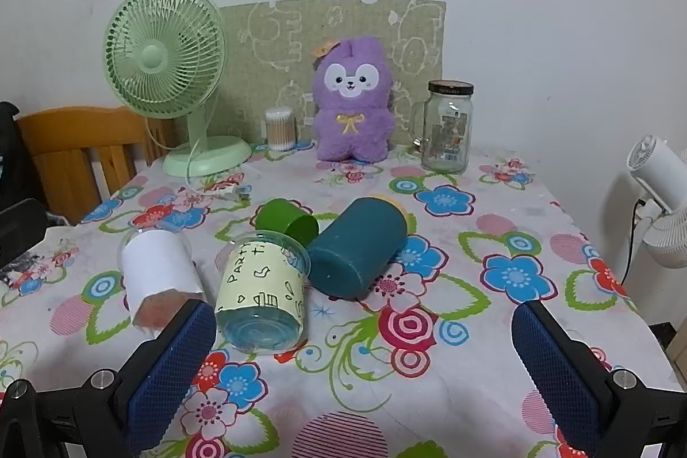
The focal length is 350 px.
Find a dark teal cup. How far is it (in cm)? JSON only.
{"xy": [359, 247], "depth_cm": 29.7}
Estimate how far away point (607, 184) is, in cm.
70.2
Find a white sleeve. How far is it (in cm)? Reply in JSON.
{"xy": [160, 270], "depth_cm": 24.1}
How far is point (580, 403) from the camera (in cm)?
6.1
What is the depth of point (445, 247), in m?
0.379
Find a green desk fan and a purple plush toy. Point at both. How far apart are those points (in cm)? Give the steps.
Green desk fan: at (166, 63), depth: about 43.1 cm
Purple plush toy: at (353, 100), depth: about 56.5 cm
Offset across the image: about 27.3 cm
Depth offset = 56.5 - 43.1 = 13.4 cm
Total distance = sqrt(offset across the image^2 + depth offset^2) = sqrt(27.3^2 + 13.4^2) = 30.4 cm
